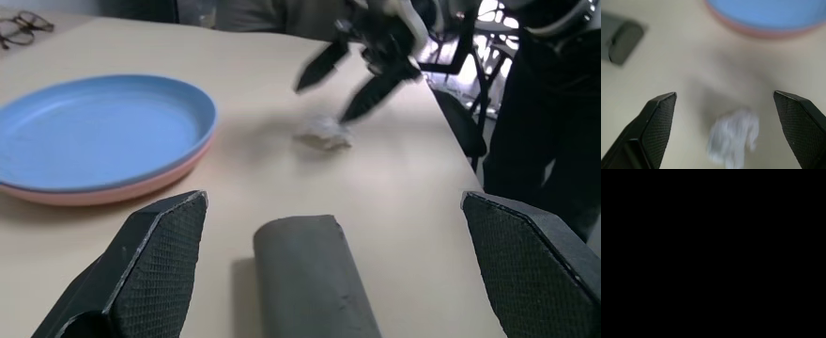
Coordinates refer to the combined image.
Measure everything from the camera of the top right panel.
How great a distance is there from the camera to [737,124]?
5.06 inches

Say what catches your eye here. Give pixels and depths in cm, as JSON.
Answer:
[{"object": "small crumpled white scrap", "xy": [734, 138], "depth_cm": 12.9}]

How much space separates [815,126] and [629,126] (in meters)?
0.082

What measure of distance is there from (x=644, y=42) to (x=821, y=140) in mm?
215

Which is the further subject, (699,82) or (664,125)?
(699,82)

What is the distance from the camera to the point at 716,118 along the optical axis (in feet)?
0.483

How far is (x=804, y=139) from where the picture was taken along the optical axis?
2.62 inches

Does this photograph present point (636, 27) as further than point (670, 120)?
Yes

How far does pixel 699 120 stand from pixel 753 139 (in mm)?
57

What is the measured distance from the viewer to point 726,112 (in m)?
0.149

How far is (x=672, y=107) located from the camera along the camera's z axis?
9.3 cm

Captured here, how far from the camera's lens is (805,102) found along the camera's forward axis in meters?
0.071

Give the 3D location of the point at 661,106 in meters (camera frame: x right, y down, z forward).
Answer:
(-0.027, 0.012, 0.075)

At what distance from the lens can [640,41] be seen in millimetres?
196

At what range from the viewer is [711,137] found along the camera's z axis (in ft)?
0.451

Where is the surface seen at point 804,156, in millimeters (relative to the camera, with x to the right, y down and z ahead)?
(45, 35, 66)

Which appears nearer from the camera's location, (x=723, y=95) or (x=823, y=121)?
(x=823, y=121)

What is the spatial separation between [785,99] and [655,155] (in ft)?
0.257
